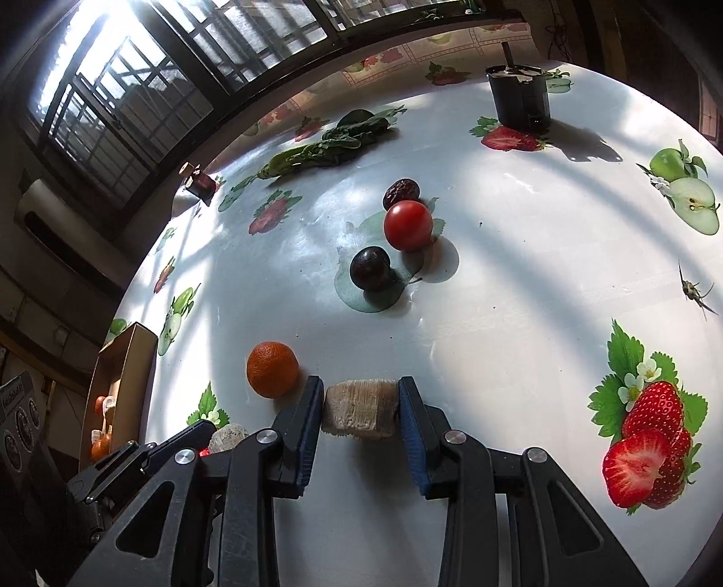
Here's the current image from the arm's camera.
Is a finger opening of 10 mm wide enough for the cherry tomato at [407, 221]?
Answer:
no
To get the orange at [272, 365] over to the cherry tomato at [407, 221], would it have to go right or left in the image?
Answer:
right
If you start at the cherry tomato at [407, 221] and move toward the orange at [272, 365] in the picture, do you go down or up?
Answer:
down
